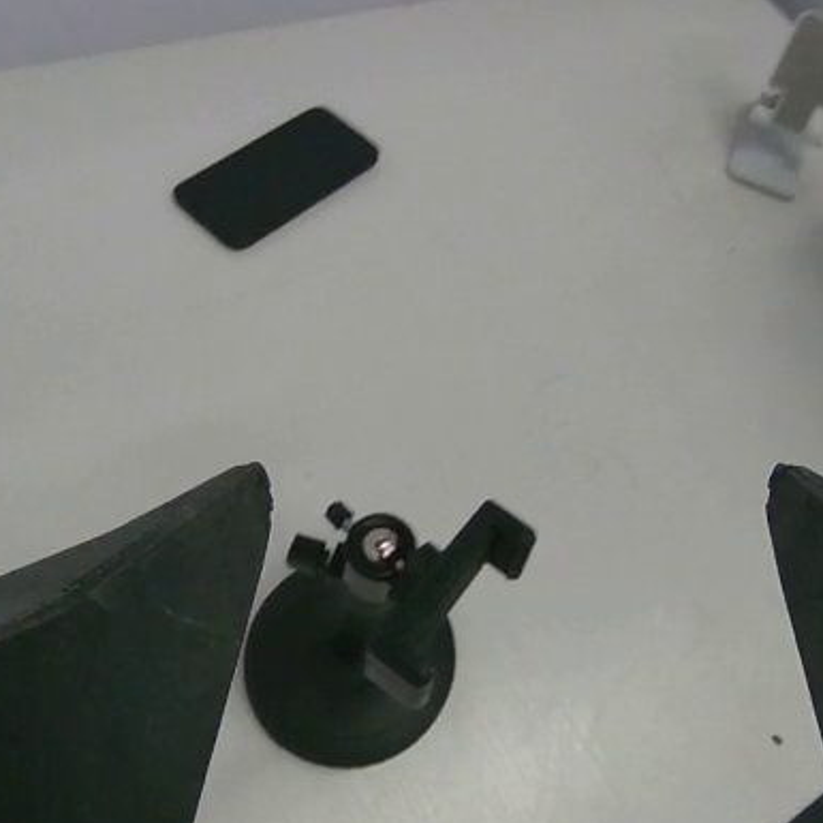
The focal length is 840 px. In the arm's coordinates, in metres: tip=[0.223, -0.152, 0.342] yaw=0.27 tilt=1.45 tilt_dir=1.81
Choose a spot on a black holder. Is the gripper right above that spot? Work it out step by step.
Black holder: pixel (347, 710)
Where the gripper would land: (420, 679)
Gap right in the image ≈ -0.019 m
Gap up in the image ≈ 0.022 m, ignoring height (the point only appears below the landing spot because of the viewpoint)
Image right, in the arm's axes = (cos(yaw), sin(yaw)) = (cos(0.27), sin(0.27)) = (0.964, 0.267)
Image up, in the arm's axes = (-sin(yaw), cos(yaw)) = (-0.267, 0.964)
Move = gap right × image right + gap up × image up = -0.019 × (0.964, 0.267) + 0.022 × (-0.267, 0.964) = (-0.024, 0.016) m
New position = tip + move = (0.223, -0.152) + (-0.024, 0.016) = (0.199, -0.136) m
Distance to move = √((-0.024)² + 0.016²) = 0.029 m
Lined up (within 0.02 m)? 0.029 ≥ 0.02, so no
